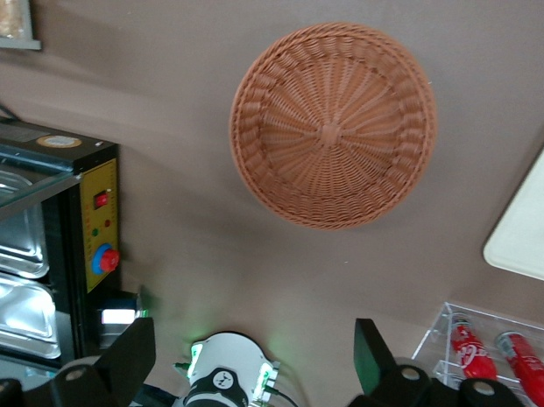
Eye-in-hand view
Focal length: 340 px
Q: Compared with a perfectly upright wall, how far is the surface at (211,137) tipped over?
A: around 90 degrees
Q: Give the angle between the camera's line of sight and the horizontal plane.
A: around 65 degrees
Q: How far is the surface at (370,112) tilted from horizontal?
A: around 5 degrees
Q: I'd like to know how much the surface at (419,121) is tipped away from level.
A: around 60 degrees
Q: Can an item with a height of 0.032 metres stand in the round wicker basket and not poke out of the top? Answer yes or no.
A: yes
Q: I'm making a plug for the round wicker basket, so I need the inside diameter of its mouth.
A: around 0.275 metres
